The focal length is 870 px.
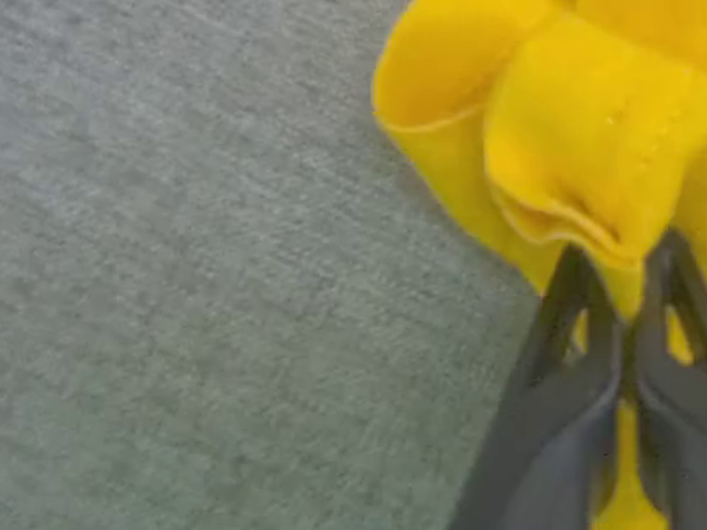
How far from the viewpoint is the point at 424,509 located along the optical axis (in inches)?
4.47

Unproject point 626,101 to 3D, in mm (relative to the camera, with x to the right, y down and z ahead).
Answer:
(28, -17, 86)

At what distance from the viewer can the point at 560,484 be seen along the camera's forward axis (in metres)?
0.070

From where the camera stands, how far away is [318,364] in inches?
4.56

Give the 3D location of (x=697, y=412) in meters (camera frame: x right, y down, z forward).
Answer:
(0.029, 0.013, 0.070)

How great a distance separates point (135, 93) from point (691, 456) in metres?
0.085

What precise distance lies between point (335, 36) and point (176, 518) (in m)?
0.064

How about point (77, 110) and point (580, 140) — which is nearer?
point (580, 140)

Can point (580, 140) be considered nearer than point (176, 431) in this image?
Yes

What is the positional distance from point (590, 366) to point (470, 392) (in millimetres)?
38

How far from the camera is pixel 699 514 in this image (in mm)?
65

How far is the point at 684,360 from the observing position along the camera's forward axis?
7.6 centimetres

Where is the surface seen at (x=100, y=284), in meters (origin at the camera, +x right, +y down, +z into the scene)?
(-0.030, 0.002, 0.118)

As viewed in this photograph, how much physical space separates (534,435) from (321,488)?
0.047 metres

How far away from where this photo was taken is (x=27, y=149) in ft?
0.393

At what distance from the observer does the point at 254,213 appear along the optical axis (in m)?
0.118

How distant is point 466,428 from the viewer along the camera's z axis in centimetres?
11.5

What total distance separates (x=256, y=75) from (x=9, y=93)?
0.097 feet

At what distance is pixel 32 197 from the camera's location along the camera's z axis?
0.390ft

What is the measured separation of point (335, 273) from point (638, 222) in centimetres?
4.4
